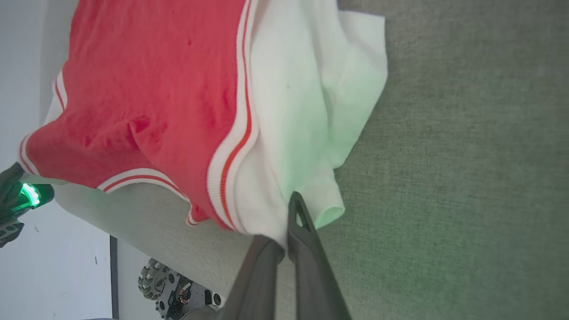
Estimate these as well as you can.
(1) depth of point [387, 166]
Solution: 11.5 cm
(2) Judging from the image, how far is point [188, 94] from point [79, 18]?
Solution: 24.1 cm
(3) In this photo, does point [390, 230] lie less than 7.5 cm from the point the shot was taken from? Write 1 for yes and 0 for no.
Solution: 0
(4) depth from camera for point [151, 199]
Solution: 24.3 cm
